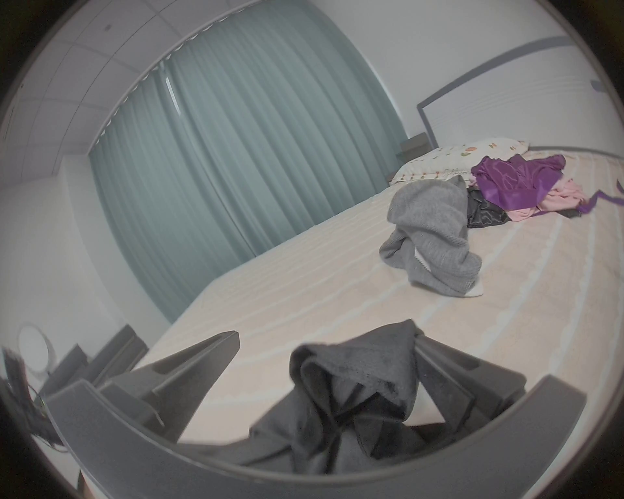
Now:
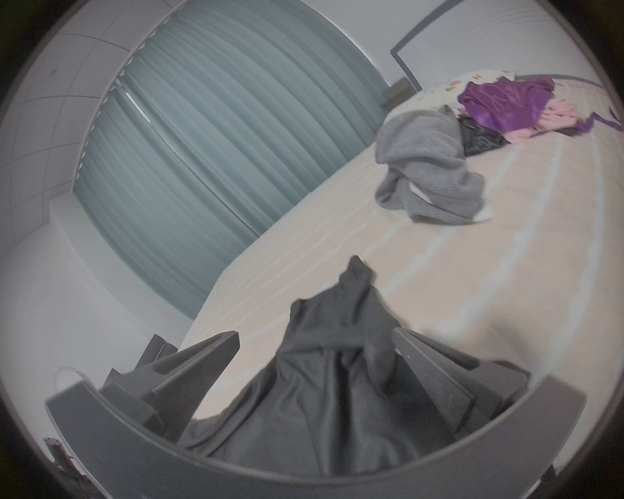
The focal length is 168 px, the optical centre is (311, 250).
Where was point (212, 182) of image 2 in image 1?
[222, 191]
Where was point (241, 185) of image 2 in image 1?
[250, 201]
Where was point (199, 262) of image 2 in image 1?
[190, 265]
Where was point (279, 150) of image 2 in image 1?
[293, 177]
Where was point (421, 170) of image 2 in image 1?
[427, 242]
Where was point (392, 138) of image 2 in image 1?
[406, 203]
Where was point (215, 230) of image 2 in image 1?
[214, 238]
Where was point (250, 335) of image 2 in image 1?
[236, 359]
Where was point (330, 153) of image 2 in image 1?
[339, 190]
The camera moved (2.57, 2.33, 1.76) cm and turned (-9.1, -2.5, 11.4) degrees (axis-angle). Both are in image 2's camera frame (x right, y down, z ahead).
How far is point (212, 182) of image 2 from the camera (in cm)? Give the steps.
Same point in image 1: (222, 191)
Lens distortion: too large to triangulate
Estimated depth ≈ 120.9 cm
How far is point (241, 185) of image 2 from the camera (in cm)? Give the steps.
Same point in image 1: (250, 201)
Lens distortion: small
Corrected for the turn = (250, 201) rotated by (9.1, 2.5, -11.4) degrees = (244, 185)
Disparity in x = 244 − 241 = 3 px, too small to triangulate
Estimated depth ≈ 125.2 cm
